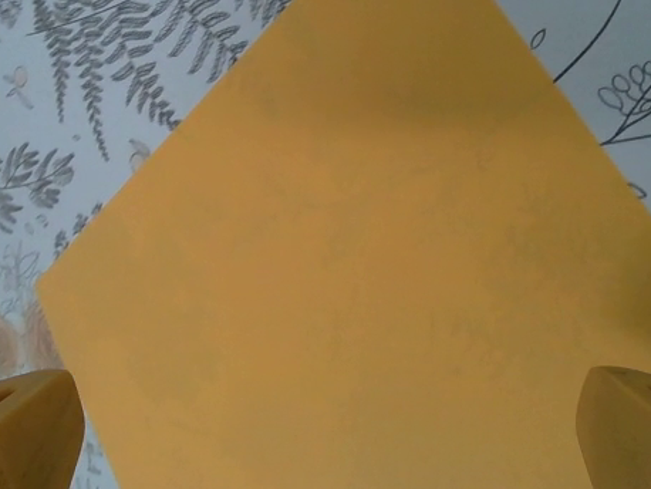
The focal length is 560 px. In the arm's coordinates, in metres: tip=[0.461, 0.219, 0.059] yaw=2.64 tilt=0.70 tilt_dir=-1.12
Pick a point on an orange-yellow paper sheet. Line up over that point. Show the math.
Orange-yellow paper sheet: at (333, 321)
Going straight down, the gripper lands at: (433, 329)
Gap right in the image ≈ -0.027 m
Gap up in the image ≈ -0.002 m
Image right, in the arm's axes = (cos(yaw), sin(yaw)) = (cos(2.64), sin(2.64)) = (-0.877, 0.481)
Image up, in the arm's axes = (-sin(yaw), cos(yaw)) = (-0.481, -0.877)
Move = gap right * image right + gap up * image up = -0.027 * (-0.877, 0.481) + (-0.002) * (-0.481, -0.877) = (0.025, -0.011) m
Goal = tip + move = (0.461, 0.219) + (0.025, -0.011) = (0.486, 0.208) m
Length of the move = sqrt(0.025^2 + (-0.011)^2) = 0.027 m
Already lined up (within 0.02 m)? 0.027 >= 0.02, so no
